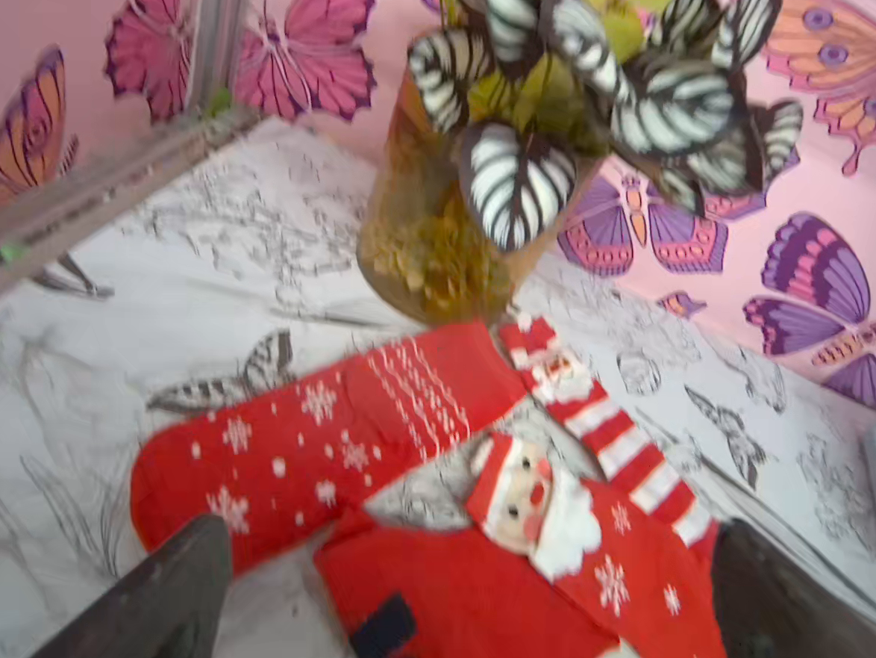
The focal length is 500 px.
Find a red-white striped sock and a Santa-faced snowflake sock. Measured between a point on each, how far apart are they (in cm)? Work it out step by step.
Red-white striped sock: pixel (633, 464), depth ≈ 35.6 cm
Santa-faced snowflake sock: pixel (295, 454), depth ≈ 27.1 cm
Difference in the image plane ≈ 21.3 cm
Depth difference = 35.6 - 27.1 = 8.5 cm
Straight-line distance = √(difference in the image plane² + depth difference²) = √(21.3² + 8.5²) = 22.9 cm
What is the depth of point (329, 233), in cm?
43.3
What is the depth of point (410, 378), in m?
0.34
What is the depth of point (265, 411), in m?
0.28
